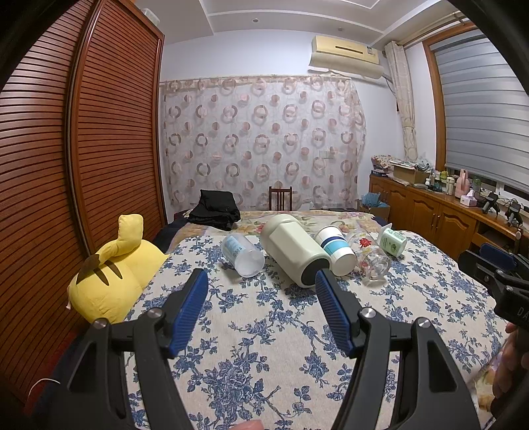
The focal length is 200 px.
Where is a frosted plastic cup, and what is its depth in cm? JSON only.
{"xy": [239, 251], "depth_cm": 33.6}
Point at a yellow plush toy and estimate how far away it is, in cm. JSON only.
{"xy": [111, 279], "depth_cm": 44.4}
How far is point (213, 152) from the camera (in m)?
2.018
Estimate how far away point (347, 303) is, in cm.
8.0
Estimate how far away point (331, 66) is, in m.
1.655
